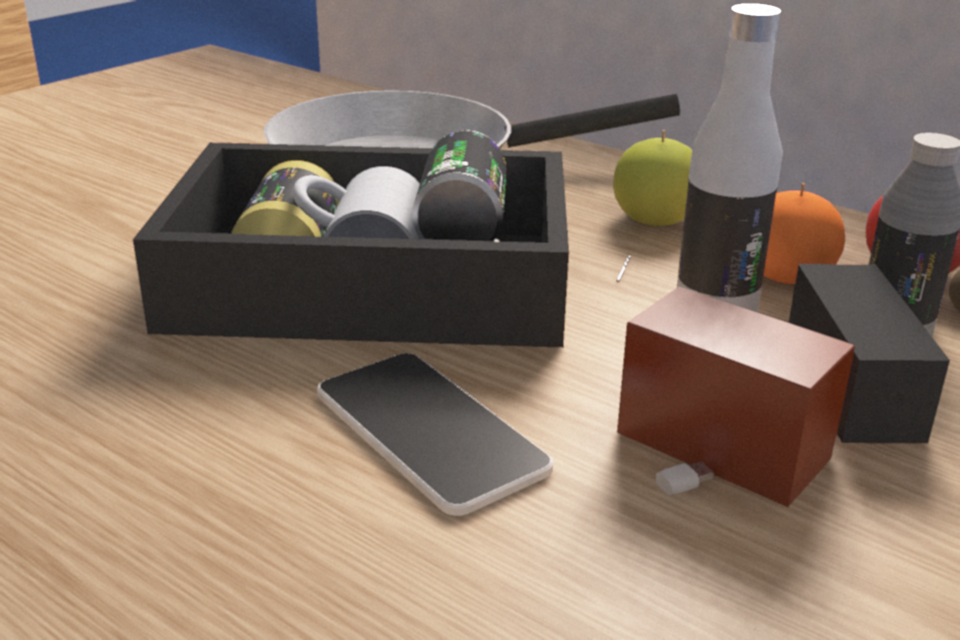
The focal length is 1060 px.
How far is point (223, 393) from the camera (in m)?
0.70
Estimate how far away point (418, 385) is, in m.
0.70
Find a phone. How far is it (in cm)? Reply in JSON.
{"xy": [435, 433], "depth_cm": 64.9}
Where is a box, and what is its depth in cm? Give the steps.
Location: (733, 392)
Edge pixels: (623, 360), (836, 431)
Size in pixels = √((836 - 623)² + (431 - 360)²) = 225 px
Physical size ≈ 13.0 cm
Depth = focal length × physical size / size in pixels = 1060 × 13.0 / 225 = 61.2 cm
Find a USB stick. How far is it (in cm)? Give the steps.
Location: (683, 477)
Edge pixels: (658, 485), (708, 469)
Size in pixels = √((708 - 658)² + (485 - 469)²) = 52 px
Physical size ≈ 3.2 cm
Depth = focal length × physical size / size in pixels = 1060 × 3.2 / 52 = 65.2 cm
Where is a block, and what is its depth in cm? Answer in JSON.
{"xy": [883, 352], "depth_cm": 63.9}
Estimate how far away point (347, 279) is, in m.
0.74
